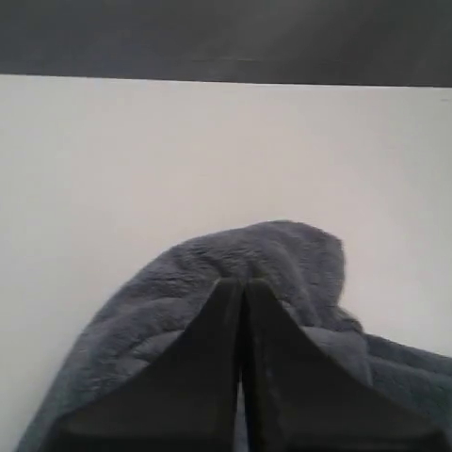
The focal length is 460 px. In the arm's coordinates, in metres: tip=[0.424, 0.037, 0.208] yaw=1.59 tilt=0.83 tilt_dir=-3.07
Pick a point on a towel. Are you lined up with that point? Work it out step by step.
Towel: pixel (266, 254)
Spot straight below the gripper: (245, 404)
Gap right in the image ≈ 0.011 m
Gap up in the image ≈ 0.078 m
Image right, in the arm's axes = (cos(yaw), sin(yaw)) = (cos(1.59), sin(1.59)) = (-0.019, 1.000)
Image up, in the arm's axes = (-sin(yaw), cos(yaw)) = (-1.000, -0.019)
Move = gap right × image right + gap up × image up = 0.011 × (-0.019, 1.000) + 0.078 × (-1.000, -0.019) = (-0.078, 0.010) m
Goal = tip + move = (0.424, 0.037) + (-0.078, 0.010) = (0.346, 0.047) m
Distance to move = √((-0.078)² + 0.010²) = 0.079 m
Lined up (within 0.02 m)? 0.079 ≥ 0.02, so no
